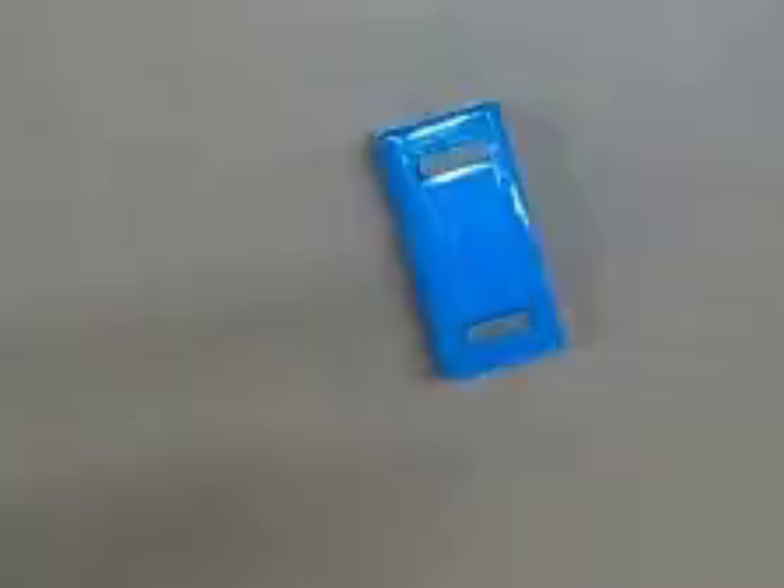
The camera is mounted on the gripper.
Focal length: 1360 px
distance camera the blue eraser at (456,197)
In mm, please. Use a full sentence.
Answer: The blue eraser at (456,197) lies at roughly 559 mm from the camera.
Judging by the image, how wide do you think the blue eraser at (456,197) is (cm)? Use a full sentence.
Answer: Width-wise, the blue eraser at (456,197) comes in at 5.3 cm.
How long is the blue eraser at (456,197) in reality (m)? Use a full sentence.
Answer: At its longest, the blue eraser at (456,197) measures roughly 0.107 m.
